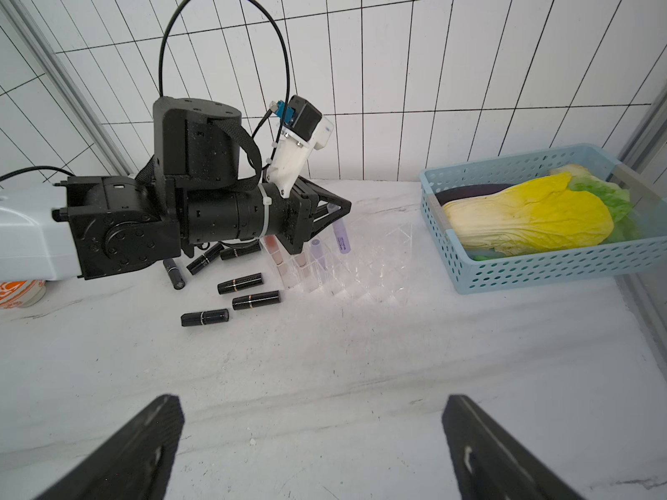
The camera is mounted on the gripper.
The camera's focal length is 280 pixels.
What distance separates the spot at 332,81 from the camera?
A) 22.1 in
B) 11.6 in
A) 22.1 in
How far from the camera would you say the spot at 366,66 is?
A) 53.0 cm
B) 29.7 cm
A) 53.0 cm
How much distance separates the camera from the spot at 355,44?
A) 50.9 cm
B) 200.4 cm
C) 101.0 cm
A) 50.9 cm
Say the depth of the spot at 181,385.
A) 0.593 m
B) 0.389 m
B) 0.389 m
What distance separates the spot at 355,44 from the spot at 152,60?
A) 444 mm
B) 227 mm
A) 444 mm
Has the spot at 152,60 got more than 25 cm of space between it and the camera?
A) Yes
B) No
A) Yes
